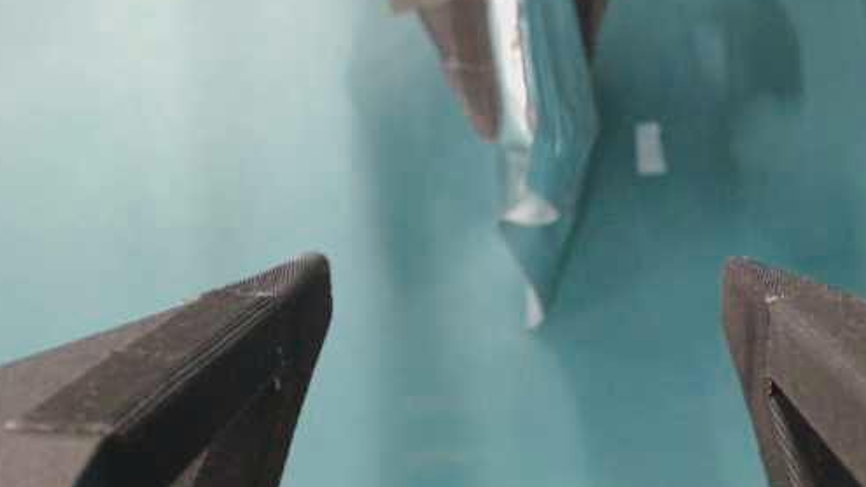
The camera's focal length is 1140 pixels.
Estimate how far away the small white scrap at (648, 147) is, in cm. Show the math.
Real size ~ 2.0 cm
Edges: (646, 120), (652, 176)
Apparent size = sqrt((652 - 646)**2 + (176 - 120)**2) = 56 px
Distance from the camera = focal length * real size / apparent size = 1140 * 2.0 / 56 = 40.7 cm
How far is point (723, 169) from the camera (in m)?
0.401
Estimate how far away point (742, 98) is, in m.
0.407
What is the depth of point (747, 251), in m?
0.393
